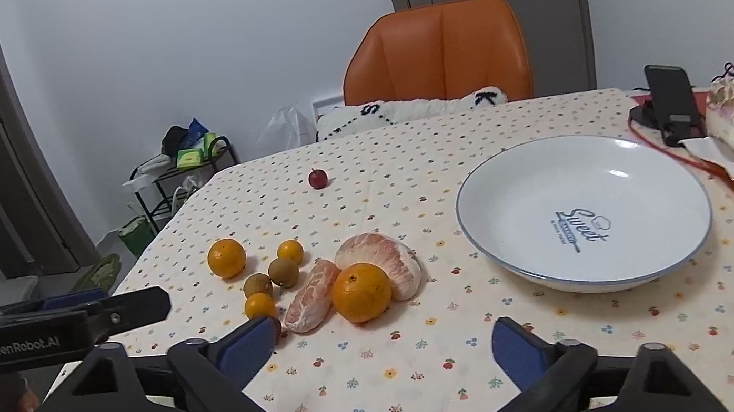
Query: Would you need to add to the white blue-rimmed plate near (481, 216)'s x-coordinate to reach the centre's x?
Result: No
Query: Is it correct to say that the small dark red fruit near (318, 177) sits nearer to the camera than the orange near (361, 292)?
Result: No
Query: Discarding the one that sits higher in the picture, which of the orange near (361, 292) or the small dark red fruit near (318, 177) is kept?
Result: The orange
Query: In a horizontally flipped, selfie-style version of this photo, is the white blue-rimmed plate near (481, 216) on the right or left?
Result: Left
